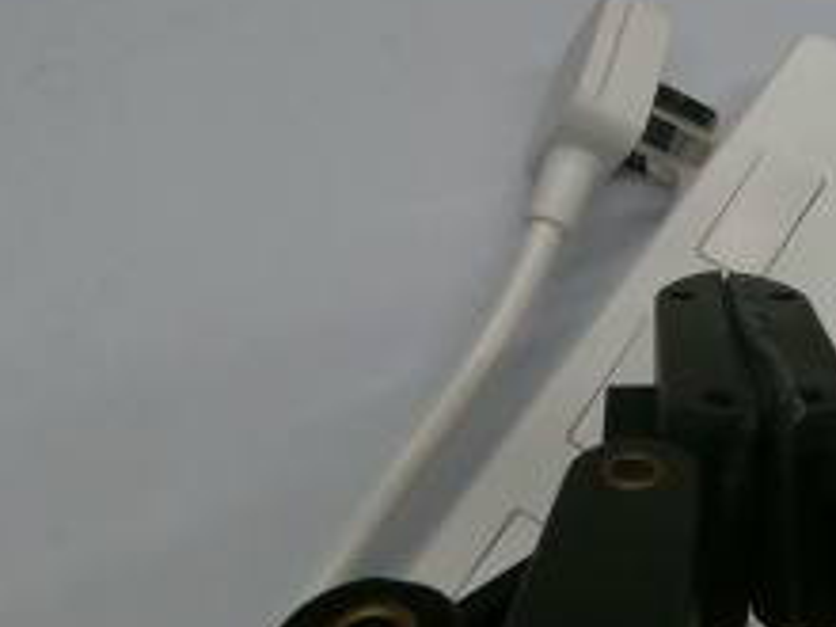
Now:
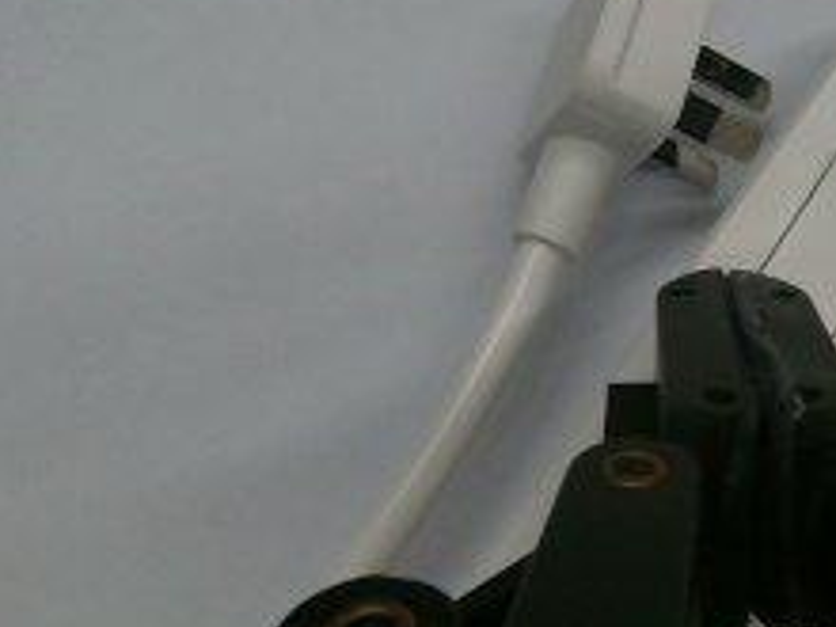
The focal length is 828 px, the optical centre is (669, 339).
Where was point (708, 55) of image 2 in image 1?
[667, 90]
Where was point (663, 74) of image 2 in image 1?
[632, 100]
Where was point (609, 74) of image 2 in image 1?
[594, 99]
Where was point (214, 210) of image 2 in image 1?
[288, 215]
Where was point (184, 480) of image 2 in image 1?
[270, 415]
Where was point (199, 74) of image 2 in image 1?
[273, 114]
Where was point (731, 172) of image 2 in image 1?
[687, 176]
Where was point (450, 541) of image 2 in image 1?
[477, 456]
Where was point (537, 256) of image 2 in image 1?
[542, 233]
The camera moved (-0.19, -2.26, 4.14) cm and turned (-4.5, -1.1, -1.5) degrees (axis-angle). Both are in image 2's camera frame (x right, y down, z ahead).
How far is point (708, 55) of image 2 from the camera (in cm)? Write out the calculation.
Match in image 1: (667, 90)
Lens distortion: small
Without the rotation = (667, 90) rotated by (4.5, 1.1, 1.5) degrees = (691, 17)
Disparity in y = 17 - 55 = -38 px
Pixels from centre = 17 - 339 = -322 px
Depth = (focal length * move down - pixels from centre * move ahead) / disparity = (828 * (-2.26) - (-322) * 4.14) / (-38) = (-1871.28 - (-1333.08)) / (-38) = -538.2 / (-38) = 14.2 cm
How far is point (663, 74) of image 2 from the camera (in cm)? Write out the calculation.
Match in image 1: (632, 100)
Lens distortion: small
Without the rotation = (632, 100) rotated by (4.5, 1.1, 1.5) degrees = (654, 27)
Disparity in y = 27 - 74 = -47 px
Pixels from centre = 27 - 339 = -312 px
Depth = (focal length * move down - pixels from centre * move ahead) / disparity = (828 * (-2.26) - (-312) * 4.14) / (-47) = (-1871.28 - (-1291.68)) / (-47) = -579.6 / (-47) = 12.3 cm
